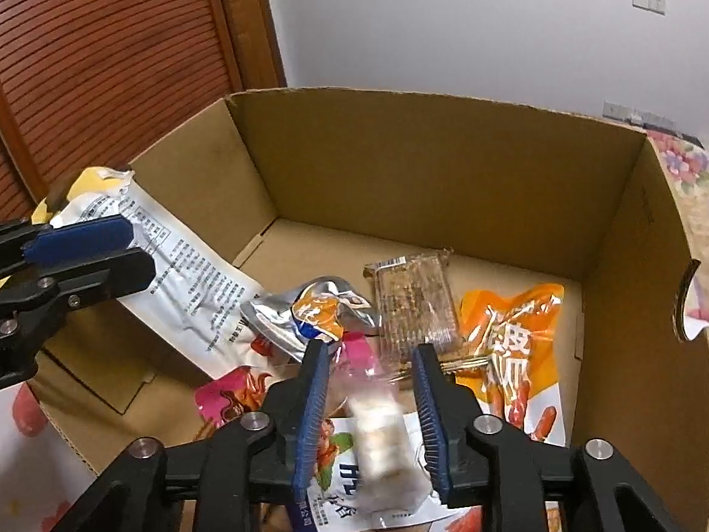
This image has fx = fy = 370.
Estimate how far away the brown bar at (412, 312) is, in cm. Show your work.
Actual size ≈ 4.6 cm
Opposite edges: (379, 319), (454, 305)
Size in pixels = √((454 − 379)² + (319 − 305)²) = 76 px
Distance = focal length × actual size / size in pixels = 370 × 4.6 / 76 = 22.4 cm
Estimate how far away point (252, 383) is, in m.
0.192
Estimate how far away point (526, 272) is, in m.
0.262
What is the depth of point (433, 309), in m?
0.219
